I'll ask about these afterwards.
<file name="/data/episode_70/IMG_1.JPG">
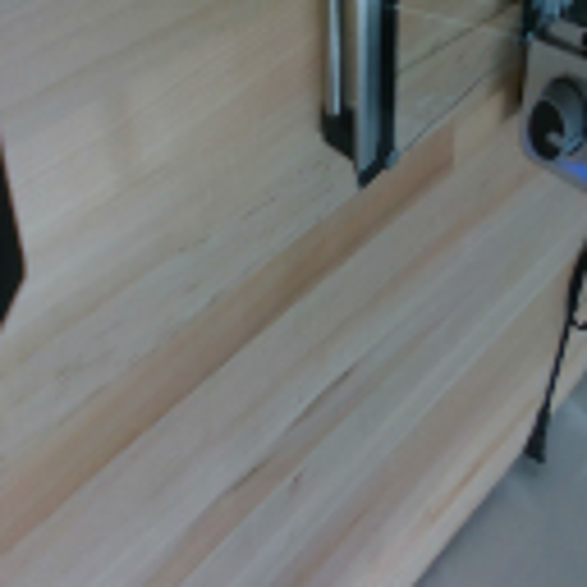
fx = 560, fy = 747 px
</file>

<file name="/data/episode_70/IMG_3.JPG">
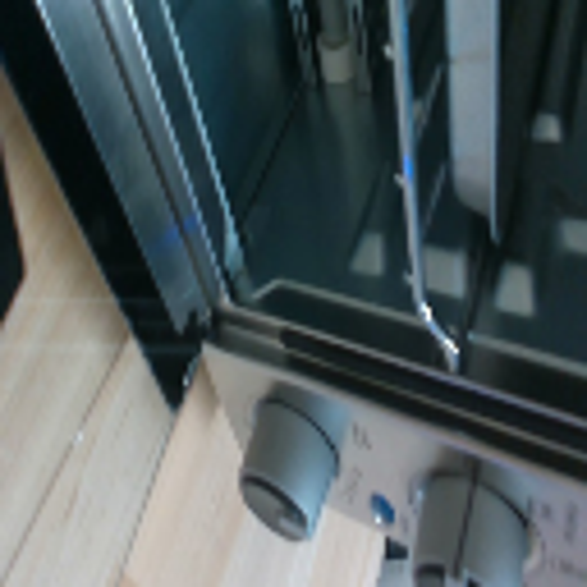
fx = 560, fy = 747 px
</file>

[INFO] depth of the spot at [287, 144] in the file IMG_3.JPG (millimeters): 221
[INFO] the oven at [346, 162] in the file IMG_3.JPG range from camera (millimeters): 209
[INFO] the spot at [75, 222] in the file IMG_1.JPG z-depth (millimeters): 264
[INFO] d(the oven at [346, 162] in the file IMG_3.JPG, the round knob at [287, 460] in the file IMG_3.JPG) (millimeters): 84
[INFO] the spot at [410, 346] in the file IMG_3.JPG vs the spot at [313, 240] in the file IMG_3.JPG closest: spot at [410, 346] in the file IMG_3.JPG
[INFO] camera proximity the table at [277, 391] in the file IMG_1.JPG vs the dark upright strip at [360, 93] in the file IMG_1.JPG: dark upright strip
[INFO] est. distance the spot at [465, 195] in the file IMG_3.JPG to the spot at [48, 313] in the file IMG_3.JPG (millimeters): 124
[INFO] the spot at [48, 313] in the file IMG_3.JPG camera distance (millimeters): 171
